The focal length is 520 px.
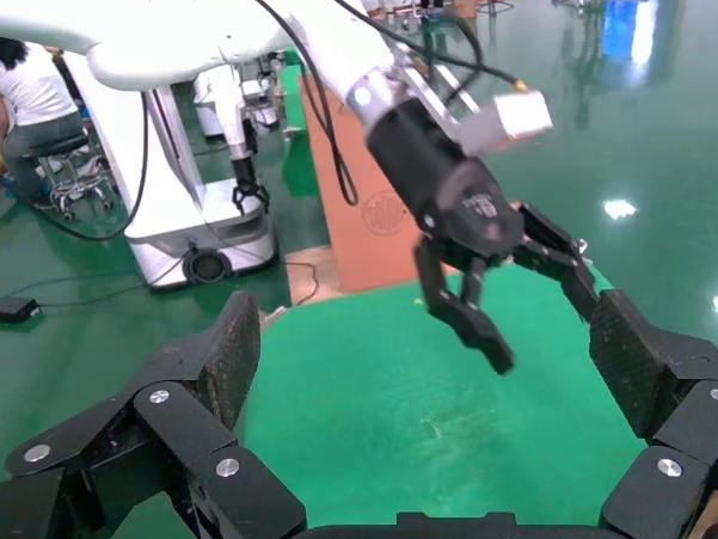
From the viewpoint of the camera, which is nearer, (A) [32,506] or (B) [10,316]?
(A) [32,506]

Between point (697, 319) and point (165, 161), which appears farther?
point (165, 161)

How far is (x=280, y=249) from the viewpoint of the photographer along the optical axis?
7.264 ft

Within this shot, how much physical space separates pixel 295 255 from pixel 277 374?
4.682 ft

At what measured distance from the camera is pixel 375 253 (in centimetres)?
168.8

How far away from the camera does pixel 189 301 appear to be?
2138 mm

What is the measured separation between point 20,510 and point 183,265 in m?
2.093

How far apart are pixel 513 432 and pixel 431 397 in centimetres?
11.2

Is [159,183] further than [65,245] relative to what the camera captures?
No

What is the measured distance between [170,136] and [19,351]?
0.958 meters

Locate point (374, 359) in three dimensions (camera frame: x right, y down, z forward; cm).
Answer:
(2.3, 12.8, 74.2)

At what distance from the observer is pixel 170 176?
1.931 m

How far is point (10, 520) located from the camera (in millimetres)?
76

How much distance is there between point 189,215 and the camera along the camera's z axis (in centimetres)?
201.3

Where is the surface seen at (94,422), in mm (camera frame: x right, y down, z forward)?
(-48, 28, 97)

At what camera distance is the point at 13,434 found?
163.8cm

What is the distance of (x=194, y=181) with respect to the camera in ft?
6.742

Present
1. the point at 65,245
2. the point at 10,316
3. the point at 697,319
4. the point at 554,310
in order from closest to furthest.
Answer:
1. the point at 554,310
2. the point at 697,319
3. the point at 10,316
4. the point at 65,245

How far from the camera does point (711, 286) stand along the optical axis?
5.009 feet

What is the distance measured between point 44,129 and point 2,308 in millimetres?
979

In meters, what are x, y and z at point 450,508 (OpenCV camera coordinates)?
(0.098, 0.253, 0.539)

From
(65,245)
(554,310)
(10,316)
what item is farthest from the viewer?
(65,245)

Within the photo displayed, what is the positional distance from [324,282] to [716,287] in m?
1.287
